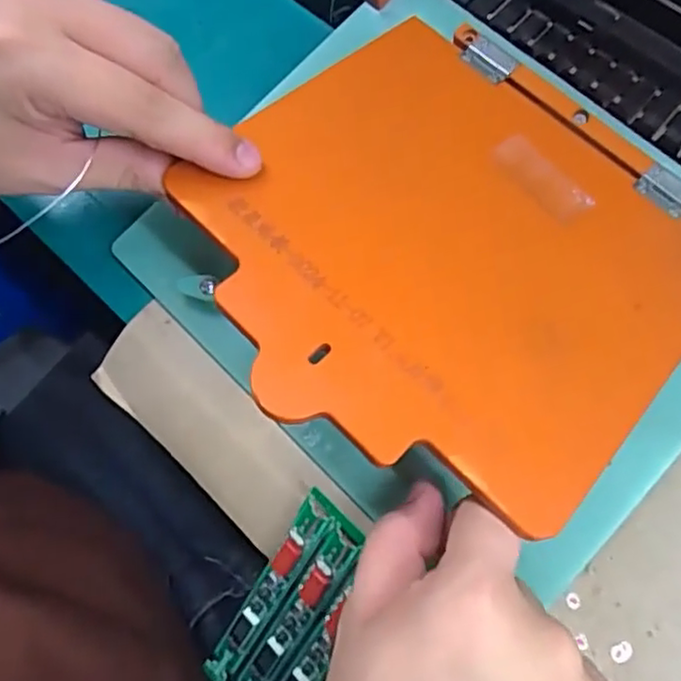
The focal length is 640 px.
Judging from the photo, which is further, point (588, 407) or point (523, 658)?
point (588, 407)

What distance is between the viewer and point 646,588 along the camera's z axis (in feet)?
0.932

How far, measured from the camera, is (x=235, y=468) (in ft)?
1.025

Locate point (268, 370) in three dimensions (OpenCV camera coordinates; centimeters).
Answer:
(-2.5, 1.0, 22.4)

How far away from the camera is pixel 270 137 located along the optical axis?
0.857 feet

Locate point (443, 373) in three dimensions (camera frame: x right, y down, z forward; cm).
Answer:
(3.8, 1.1, 23.5)

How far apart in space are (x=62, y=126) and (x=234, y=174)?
0.069 m

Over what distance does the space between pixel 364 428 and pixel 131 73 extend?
151 mm

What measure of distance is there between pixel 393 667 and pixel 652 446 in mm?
146

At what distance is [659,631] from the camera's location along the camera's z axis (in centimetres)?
27.9

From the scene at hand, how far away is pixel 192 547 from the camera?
42.3cm

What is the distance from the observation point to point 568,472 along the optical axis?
22.7 cm

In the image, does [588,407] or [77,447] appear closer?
[588,407]

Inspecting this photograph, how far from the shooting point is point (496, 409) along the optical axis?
0.233 meters

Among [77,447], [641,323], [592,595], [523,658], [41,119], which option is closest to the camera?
[523,658]

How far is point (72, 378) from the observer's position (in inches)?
18.92

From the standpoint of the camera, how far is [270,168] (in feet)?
0.853

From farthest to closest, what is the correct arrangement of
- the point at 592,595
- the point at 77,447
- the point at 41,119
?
the point at 77,447 → the point at 592,595 → the point at 41,119

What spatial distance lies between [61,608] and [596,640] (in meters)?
0.233

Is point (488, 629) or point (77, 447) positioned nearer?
point (488, 629)

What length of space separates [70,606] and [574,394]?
243 millimetres

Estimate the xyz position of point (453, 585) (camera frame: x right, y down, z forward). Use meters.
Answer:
(0.034, 0.074, 0.203)

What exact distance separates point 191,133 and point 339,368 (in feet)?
0.336
